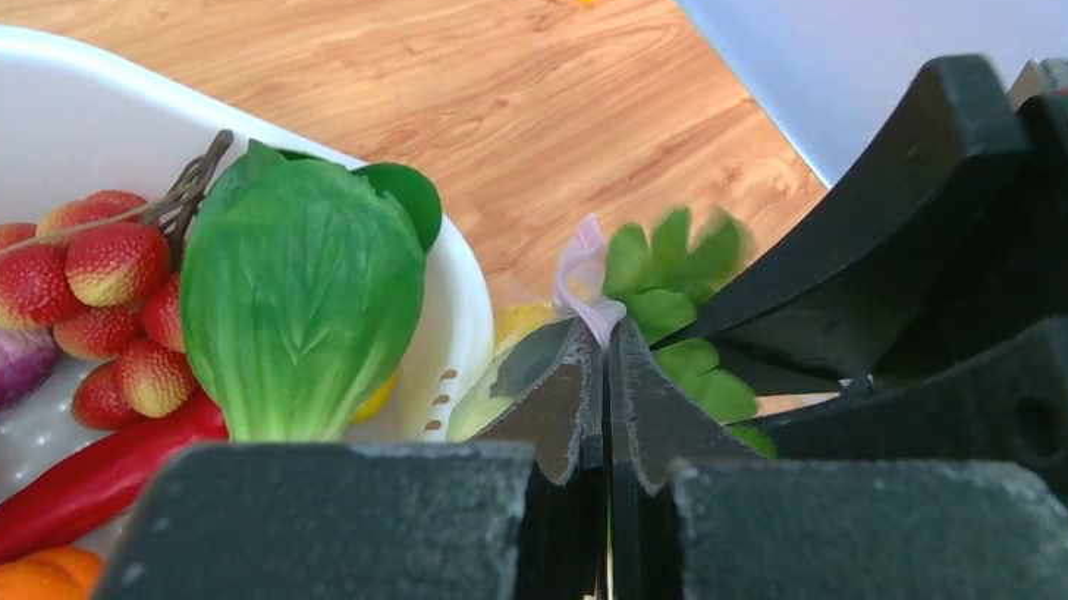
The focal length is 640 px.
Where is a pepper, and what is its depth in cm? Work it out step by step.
Position in the image: (78, 496)
Edge pixels: (78, 452), (117, 516)
Size in the image = sqrt((117 - 78)^2 + (516 - 452)^2) = 75 px
Real size: about 3.4 cm
Distance = focal length * real size / size in the image = 640 * 3.4 / 75 = 29.0 cm
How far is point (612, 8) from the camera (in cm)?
64.1
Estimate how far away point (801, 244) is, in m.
0.128
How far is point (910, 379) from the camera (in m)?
0.144
